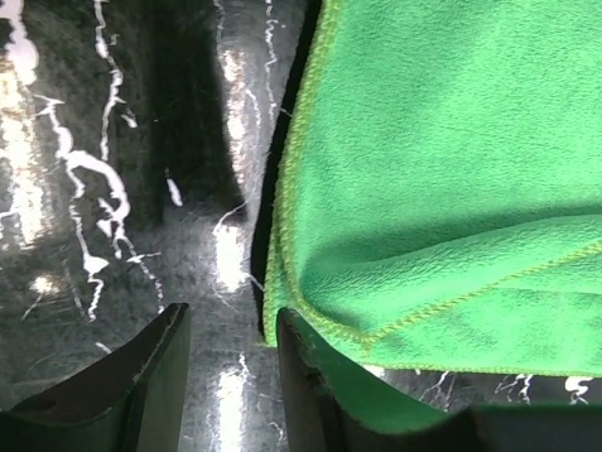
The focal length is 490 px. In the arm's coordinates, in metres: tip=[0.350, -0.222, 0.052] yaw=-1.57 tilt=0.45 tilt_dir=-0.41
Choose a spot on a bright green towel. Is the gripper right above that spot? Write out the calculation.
Bright green towel: pixel (457, 232)
Where the gripper would land: (213, 261)
Error right in the picture ≈ 0.093 m
Error up in the picture ≈ 0.010 m
Picture right, in the arm's axes = (cos(yaw), sin(yaw)) = (cos(-1.57), sin(-1.57)) = (0.001, -1.000)
Picture up, in the arm's axes = (-sin(yaw), cos(yaw)) = (1.000, 0.001)
Move = error right × picture right + error up × picture up = 0.093 × (0.001, -1.000) + 0.010 × (1.000, 0.001) = (0.010, -0.093) m
Target = tip + move = (0.350, -0.222) + (0.010, -0.093) = (0.360, -0.315) m
Distance to move = √(0.010² + (-0.093)²) = 0.094 m
Lined up (within 0.02 m)? 0.094 ≥ 0.02, so no
